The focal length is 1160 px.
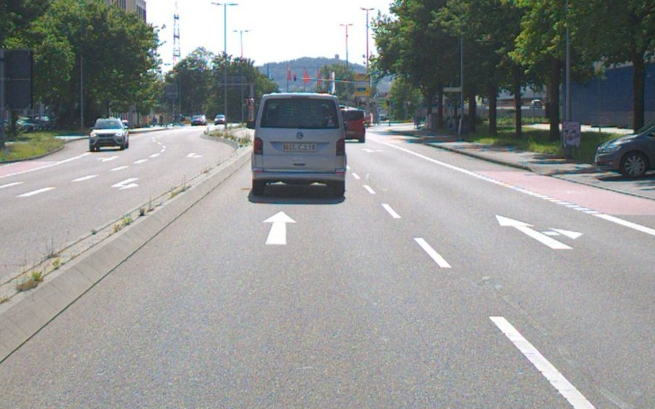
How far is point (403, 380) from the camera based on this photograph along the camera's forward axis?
6927mm

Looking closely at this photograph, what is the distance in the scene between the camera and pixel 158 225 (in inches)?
613

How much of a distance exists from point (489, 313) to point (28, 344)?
3639 millimetres

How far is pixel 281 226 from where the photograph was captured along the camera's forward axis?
656 inches

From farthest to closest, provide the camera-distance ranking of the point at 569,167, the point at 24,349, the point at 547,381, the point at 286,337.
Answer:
1. the point at 569,167
2. the point at 286,337
3. the point at 24,349
4. the point at 547,381

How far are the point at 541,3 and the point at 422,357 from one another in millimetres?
38033

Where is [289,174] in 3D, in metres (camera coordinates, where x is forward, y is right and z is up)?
(21.61, -0.71, 0.54)

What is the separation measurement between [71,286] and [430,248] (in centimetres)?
545

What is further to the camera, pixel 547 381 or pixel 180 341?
pixel 180 341

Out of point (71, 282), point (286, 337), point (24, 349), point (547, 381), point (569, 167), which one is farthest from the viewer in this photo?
point (569, 167)

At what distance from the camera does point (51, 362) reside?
24.0ft

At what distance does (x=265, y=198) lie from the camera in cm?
2253

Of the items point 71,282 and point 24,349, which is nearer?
point 24,349

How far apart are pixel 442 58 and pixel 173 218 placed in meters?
60.3

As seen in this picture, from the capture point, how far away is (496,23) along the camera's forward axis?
201 feet

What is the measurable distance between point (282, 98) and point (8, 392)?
1540 centimetres

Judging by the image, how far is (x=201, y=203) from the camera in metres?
20.9

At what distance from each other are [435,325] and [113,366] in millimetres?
2634

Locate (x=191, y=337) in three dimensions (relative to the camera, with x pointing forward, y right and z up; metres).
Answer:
(8.23, -0.95, -0.88)

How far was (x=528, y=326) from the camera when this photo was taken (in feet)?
28.9

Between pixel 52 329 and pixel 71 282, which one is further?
pixel 71 282

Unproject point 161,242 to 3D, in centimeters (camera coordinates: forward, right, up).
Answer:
(1431, -205, -44)

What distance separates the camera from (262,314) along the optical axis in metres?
9.26
